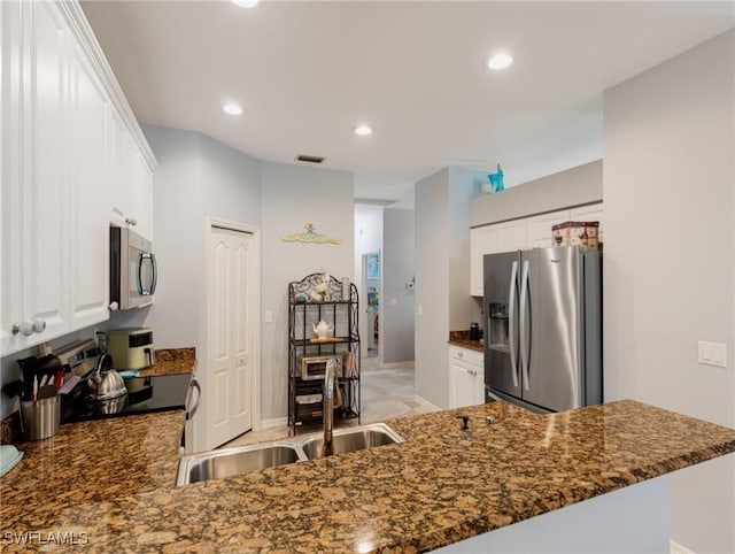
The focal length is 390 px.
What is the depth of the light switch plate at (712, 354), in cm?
193.5
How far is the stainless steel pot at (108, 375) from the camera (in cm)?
199.6
